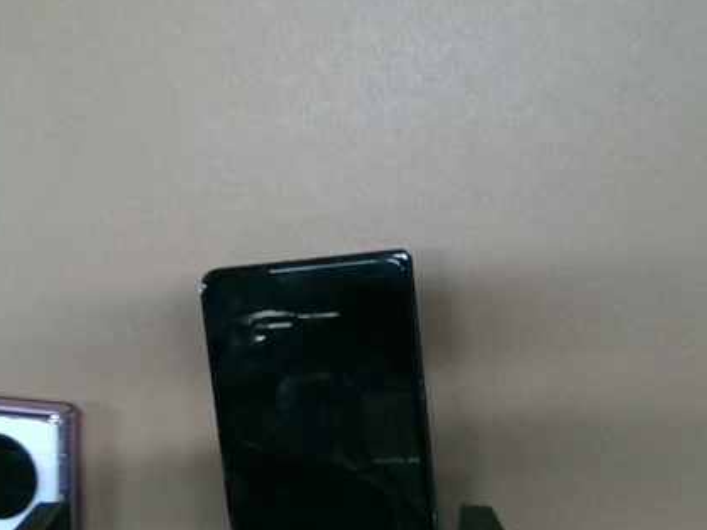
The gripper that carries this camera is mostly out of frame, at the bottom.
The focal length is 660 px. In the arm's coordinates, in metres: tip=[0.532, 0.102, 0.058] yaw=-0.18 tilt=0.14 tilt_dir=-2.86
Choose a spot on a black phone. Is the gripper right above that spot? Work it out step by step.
Black phone: pixel (315, 364)
Spot straight below the gripper: (296, 436)
Offset right in the picture ~ 0.007 m
Offset up in the picture ~ 0.025 m
Picture right, in the arm's axes = (cos(yaw), sin(yaw)) = (cos(-0.18), sin(-0.18)) = (0.984, -0.179)
Picture up, in the arm's axes = (-sin(yaw), cos(yaw)) = (0.179, 0.984)
Move = offset right * picture right + offset up * picture up = 0.007 * (0.984, -0.179) + 0.025 * (0.179, 0.984) = (0.011, 0.023) m
New position = tip + move = (0.532, 0.102) + (0.011, 0.023) = (0.543, 0.125) m
Distance to move = sqrt(0.011**2 + 0.023**2) = 0.025 m
Lined up (within 0.02 m)? 0.025 >= 0.02, so no
